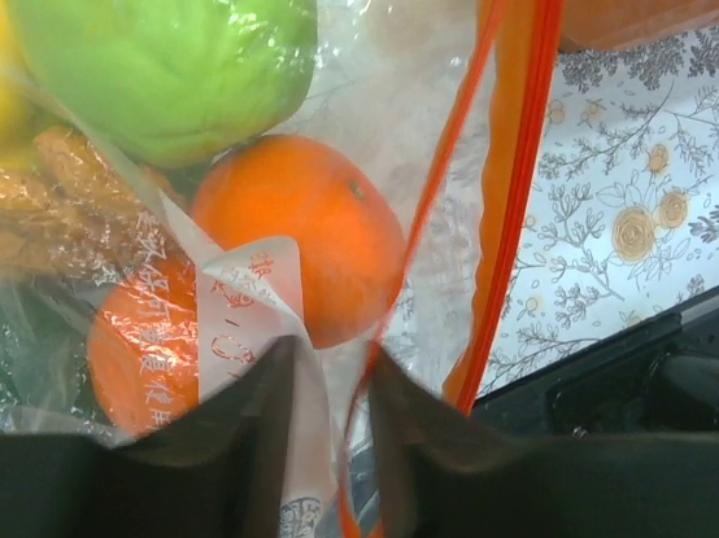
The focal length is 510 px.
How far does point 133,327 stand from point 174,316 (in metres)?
0.01

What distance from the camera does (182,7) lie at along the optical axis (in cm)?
12.9

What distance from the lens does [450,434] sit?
79 millimetres

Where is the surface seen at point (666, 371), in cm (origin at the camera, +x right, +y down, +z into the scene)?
(21.7, 7.3, 36.5)

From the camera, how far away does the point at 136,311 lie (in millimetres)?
161

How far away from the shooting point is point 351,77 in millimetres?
284

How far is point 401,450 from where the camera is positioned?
0.07 m

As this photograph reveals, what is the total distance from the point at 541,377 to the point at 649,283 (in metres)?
0.11

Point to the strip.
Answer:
(500,208)

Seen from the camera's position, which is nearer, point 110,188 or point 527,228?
point 110,188

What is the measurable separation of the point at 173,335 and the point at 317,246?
0.05 meters

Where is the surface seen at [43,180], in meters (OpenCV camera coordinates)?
(-0.104, -0.029, 0.163)

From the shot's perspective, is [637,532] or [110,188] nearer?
[637,532]

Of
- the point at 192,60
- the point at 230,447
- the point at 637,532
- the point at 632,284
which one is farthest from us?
the point at 632,284

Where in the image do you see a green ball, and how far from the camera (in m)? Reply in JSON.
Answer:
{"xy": [175, 52], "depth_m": 0.132}

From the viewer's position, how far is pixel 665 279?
1.254 feet

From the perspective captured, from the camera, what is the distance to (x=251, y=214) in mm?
160

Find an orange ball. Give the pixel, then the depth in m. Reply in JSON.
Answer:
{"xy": [305, 233], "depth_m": 0.160}

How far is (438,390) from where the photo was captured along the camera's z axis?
32.0cm

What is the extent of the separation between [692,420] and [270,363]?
1.098 feet
